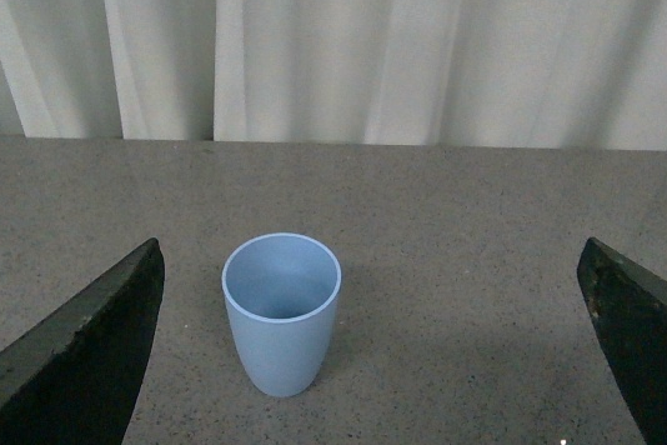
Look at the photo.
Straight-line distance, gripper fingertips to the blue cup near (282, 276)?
About 28.9 cm.
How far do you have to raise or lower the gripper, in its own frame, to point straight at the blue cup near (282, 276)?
20.2 cm down.
